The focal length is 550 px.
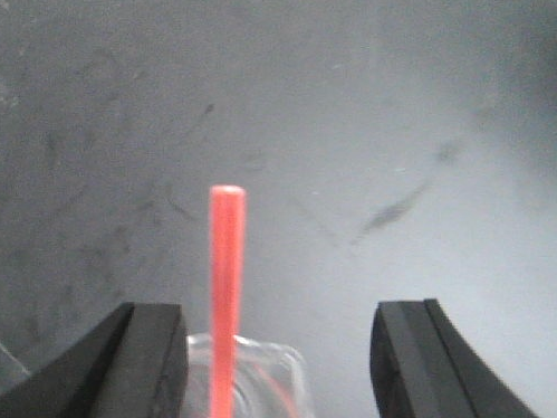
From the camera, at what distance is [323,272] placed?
0.243 meters

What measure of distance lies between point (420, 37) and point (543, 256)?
12.6 cm

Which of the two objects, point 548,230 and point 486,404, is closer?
point 486,404

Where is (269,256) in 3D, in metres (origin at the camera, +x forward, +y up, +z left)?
(0.240, -0.021, 0.004)

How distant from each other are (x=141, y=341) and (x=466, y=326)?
18.8 cm

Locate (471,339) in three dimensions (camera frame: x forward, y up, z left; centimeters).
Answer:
(24.7, -5.8, -8.6)

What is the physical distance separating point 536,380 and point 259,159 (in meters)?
0.158

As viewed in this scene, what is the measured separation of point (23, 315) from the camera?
0.216 metres

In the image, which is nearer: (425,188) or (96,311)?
(96,311)

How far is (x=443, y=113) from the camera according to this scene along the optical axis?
277 millimetres

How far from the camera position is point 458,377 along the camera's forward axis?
0.088 m

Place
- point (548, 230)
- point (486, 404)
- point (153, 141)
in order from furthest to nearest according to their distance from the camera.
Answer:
point (548, 230) → point (153, 141) → point (486, 404)

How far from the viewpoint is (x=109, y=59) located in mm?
253

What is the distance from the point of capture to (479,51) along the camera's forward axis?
291 millimetres

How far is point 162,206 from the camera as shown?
0.238 meters

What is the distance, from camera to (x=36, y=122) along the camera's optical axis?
23.9cm

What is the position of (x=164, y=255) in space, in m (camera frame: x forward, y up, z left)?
(0.232, -0.019, 0.048)

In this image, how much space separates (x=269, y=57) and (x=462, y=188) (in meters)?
0.114

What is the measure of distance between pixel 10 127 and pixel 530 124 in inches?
9.82

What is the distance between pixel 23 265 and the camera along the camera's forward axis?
22.1 cm

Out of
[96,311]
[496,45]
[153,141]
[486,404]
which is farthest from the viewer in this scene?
[496,45]

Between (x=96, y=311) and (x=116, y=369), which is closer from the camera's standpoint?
(x=116, y=369)

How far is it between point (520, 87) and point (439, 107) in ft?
0.164
